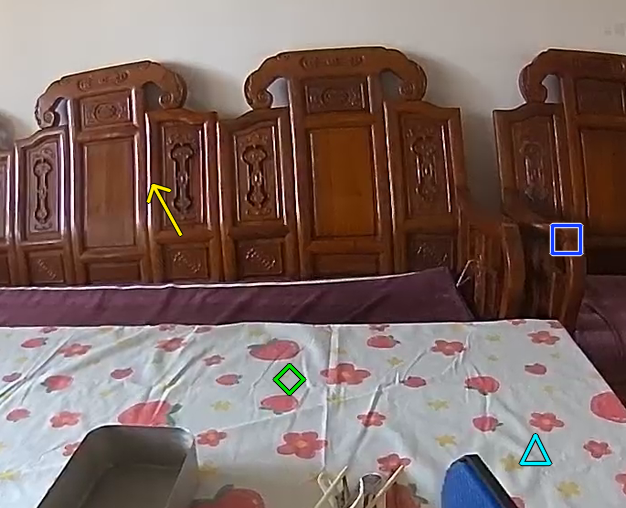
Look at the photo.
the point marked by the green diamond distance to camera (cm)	77
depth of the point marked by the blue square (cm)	100
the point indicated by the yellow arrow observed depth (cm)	162
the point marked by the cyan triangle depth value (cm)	58
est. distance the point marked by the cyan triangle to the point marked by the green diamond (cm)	35
